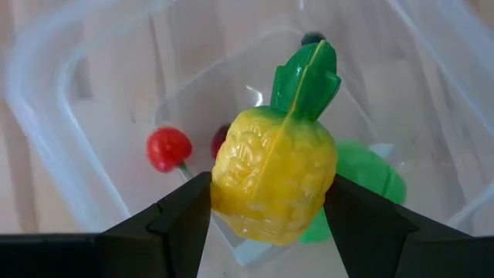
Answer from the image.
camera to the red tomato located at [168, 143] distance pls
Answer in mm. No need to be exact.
147 millimeters
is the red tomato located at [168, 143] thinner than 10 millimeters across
Nope
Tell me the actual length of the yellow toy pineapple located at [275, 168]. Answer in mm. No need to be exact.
77 millimeters
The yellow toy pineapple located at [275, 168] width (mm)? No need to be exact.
39 millimeters
